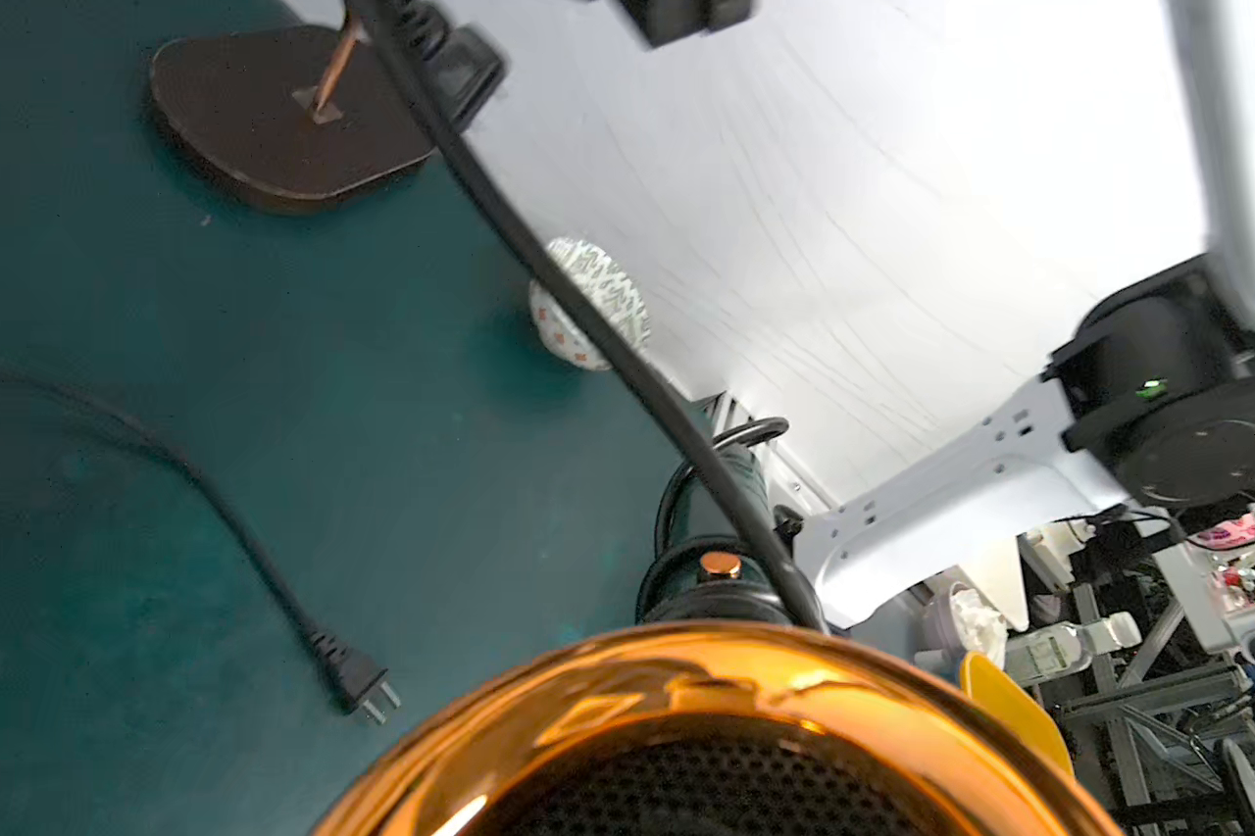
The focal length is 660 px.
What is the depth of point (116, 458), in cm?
32.6
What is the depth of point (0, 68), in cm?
36.1
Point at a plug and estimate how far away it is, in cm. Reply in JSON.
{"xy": [358, 678], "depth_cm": 35.4}
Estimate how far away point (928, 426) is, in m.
0.743
